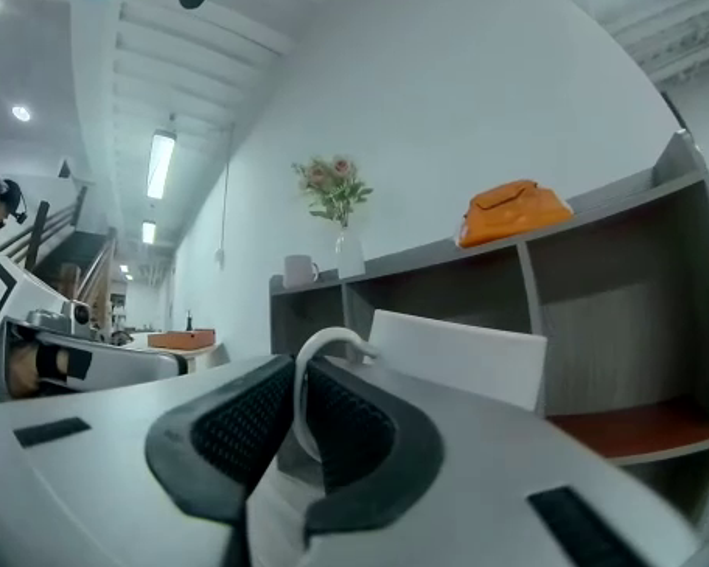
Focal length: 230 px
How far off is the thin white handle at 302,376 from whoever took this picture, in centimeters?
Answer: around 10.5 centimetres
Tell me how far into the scene the spot at 482,154 sits, measured from the camera. Measure in centimeters.
Answer: around 41.0 centimetres
depth check: the spot at 478,325 vs the spot at 142,267, which is farther
Answer: the spot at 142,267
Give me the depth of the spot at 338,98. Measure in centimeters.
Answer: around 70.7 centimetres
Tell me the distance from the viewpoint to the spot at 159,263. Measure in centimeters.
Answer: around 341.9 centimetres
distance from camera to the spot at 201,297, in centimeters?
Answer: around 185.3 centimetres
What is the distance between the camera and the spot at 324,72, in centimeters?
Answer: around 77.6 centimetres
